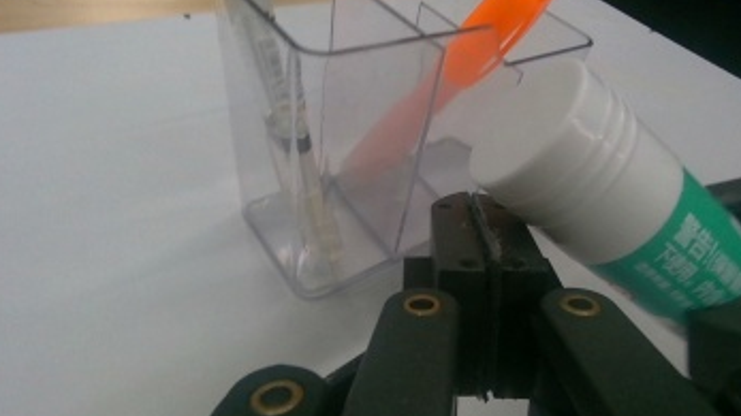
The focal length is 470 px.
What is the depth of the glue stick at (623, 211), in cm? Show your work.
True span ≈ 2.5 cm
Endpoints: (577, 258), (675, 160)
Apparent span = √((675 - 577)² + (258 - 160)²) = 139 px
Distance = focal length · true span / apparent span = 470 · 2.5 / 139 = 8.5 cm
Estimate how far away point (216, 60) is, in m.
0.283
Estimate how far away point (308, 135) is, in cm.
12.9
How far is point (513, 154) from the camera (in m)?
0.080
